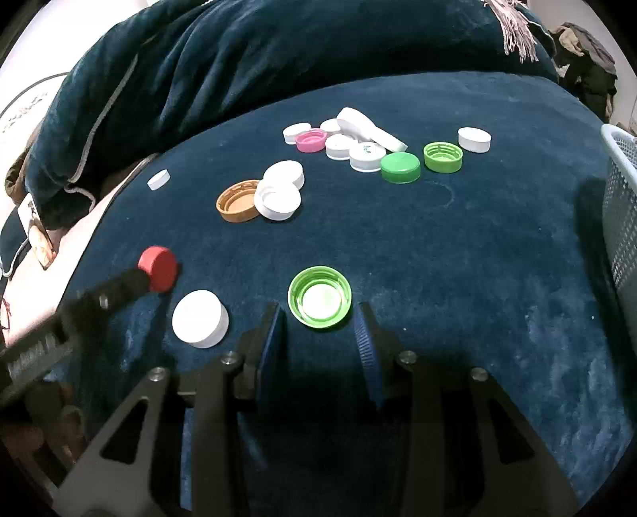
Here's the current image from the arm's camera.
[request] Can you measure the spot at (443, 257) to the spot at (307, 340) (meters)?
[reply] That's roughly 0.079 meters.
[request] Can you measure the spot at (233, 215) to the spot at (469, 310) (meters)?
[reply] That's roughly 0.153 meters.
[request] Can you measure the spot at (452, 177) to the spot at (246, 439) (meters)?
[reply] That's roughly 0.199 meters.
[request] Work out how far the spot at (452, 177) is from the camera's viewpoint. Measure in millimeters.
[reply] The depth is 148 millimeters.
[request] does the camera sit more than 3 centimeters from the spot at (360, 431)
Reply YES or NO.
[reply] YES
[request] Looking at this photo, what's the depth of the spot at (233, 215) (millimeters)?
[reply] The camera is 162 millimeters from the spot at (233, 215).
